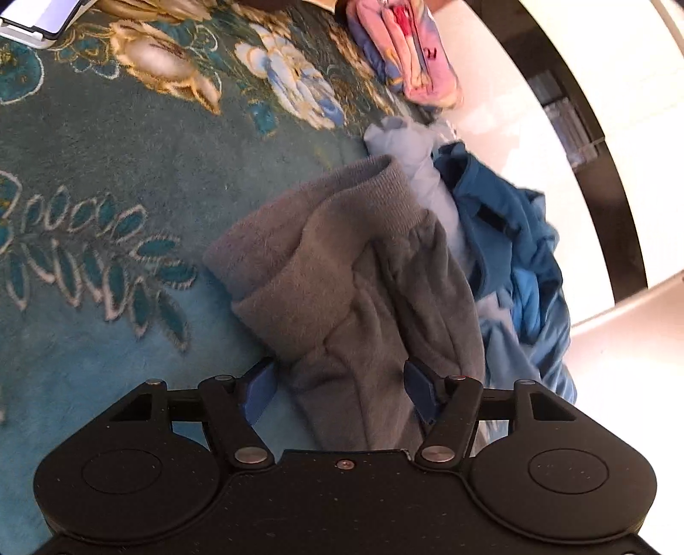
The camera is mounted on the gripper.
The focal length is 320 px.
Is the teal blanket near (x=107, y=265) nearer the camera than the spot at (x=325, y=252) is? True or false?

True

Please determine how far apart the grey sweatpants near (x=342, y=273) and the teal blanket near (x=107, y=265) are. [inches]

4.3 inches

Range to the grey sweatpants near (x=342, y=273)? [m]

0.153 meters

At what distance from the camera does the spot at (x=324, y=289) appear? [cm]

14.3 centimeters

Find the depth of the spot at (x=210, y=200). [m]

0.170 meters

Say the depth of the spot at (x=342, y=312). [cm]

14.8 centimeters

